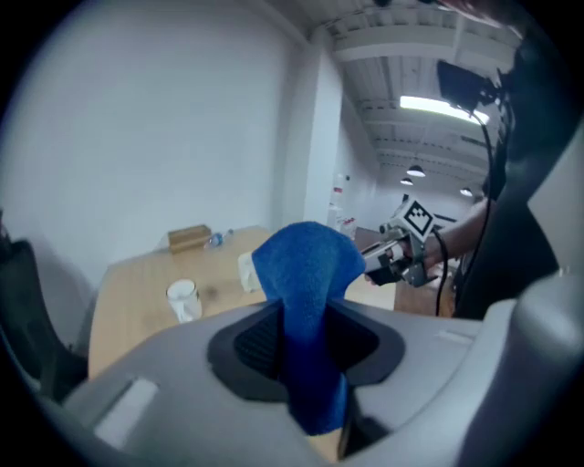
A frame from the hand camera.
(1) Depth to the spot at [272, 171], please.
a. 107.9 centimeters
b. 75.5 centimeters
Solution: a
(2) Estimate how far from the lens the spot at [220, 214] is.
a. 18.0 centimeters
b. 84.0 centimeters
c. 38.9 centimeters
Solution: b
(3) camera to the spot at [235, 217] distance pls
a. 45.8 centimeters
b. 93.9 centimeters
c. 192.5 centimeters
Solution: b
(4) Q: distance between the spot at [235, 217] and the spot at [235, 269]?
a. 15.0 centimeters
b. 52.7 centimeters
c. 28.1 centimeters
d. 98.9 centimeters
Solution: b
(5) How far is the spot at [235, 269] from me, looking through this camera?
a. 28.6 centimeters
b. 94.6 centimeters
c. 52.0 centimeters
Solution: c
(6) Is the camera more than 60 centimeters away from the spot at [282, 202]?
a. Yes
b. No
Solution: a
